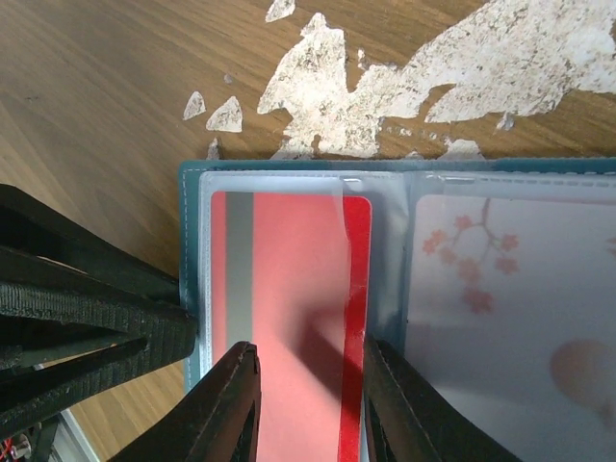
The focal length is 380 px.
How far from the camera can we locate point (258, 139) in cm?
12.1

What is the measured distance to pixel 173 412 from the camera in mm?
61

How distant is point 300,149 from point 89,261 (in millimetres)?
82

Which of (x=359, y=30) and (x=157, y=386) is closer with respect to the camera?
(x=359, y=30)

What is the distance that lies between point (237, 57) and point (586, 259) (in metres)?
0.11

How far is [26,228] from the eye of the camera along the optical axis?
0.12 m

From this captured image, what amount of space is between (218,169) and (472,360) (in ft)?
0.30

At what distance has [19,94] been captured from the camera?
8.45 inches

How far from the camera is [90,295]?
10.4cm

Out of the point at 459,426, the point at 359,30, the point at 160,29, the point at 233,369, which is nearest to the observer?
the point at 459,426

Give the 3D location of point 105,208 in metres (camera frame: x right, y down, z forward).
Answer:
(-0.096, -0.011, 0.176)

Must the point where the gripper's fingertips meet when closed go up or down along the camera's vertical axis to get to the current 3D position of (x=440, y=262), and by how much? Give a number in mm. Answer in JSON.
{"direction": "up", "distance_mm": 27}

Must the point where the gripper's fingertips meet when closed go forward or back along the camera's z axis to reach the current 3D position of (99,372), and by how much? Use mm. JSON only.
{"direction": "forward", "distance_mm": 18}

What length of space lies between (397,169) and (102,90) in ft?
0.48

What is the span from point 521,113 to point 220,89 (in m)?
0.09

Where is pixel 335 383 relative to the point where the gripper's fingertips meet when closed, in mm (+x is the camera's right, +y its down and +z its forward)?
(6, 6, 2)

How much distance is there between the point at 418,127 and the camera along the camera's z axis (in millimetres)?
93

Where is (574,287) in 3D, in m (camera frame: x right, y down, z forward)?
(0.047, 0.010, 0.066)

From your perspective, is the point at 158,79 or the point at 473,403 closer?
the point at 473,403

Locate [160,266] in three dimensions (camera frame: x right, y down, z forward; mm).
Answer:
(-62, 14, 157)

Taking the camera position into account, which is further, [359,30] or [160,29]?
[160,29]

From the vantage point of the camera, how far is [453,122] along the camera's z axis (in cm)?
8.9

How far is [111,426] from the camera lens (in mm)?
194

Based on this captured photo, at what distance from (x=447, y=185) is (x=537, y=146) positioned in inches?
0.86

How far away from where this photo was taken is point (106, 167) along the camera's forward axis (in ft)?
0.56

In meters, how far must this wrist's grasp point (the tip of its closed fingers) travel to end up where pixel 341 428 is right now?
0.02

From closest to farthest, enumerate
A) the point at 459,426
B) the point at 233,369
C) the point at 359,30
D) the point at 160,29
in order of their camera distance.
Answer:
the point at 459,426 < the point at 233,369 < the point at 359,30 < the point at 160,29
